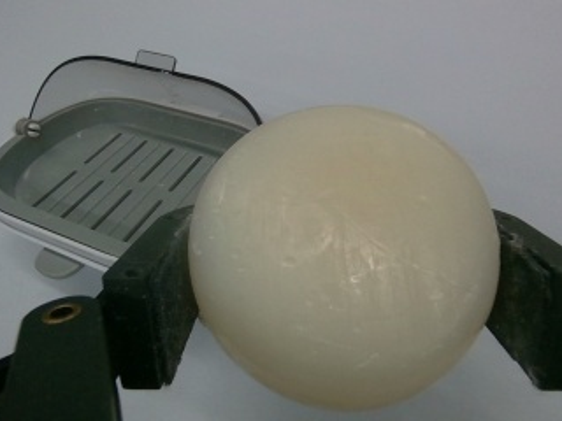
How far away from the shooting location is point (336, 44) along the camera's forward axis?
0.254 metres

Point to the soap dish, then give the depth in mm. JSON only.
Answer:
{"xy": [99, 179], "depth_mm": 181}

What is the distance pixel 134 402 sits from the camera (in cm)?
16.3

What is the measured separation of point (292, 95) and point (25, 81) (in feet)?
0.677

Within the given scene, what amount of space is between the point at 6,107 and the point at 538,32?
0.362 metres

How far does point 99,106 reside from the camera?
20.3 cm

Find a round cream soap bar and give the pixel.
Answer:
(343, 255)

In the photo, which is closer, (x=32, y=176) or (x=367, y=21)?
(x=32, y=176)

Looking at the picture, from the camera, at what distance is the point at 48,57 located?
303mm

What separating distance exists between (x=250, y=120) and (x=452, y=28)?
0.159 meters

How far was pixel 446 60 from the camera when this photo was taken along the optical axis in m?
0.229

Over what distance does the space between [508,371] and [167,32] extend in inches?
11.88

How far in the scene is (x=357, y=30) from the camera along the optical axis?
10.09 inches

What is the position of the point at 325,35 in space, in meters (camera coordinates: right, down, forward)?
(0.031, -0.120, 0.259)

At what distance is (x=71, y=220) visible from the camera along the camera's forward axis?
0.166 m

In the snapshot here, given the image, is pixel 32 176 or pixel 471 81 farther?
pixel 471 81

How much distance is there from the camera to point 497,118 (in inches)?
7.94

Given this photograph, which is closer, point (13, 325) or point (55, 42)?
point (13, 325)

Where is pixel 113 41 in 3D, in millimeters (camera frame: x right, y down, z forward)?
(-128, -130, 299)
